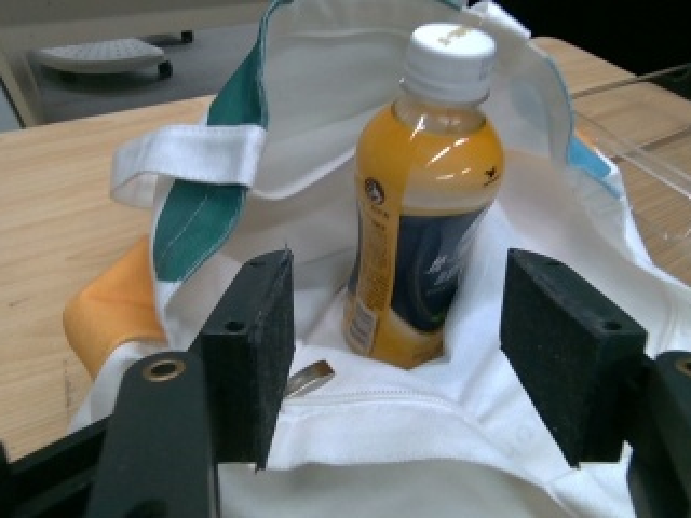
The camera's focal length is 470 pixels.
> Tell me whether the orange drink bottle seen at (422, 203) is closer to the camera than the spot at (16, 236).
Yes.
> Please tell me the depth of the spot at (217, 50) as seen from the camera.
195.7 centimetres.
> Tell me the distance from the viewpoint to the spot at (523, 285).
9.2 centimetres.
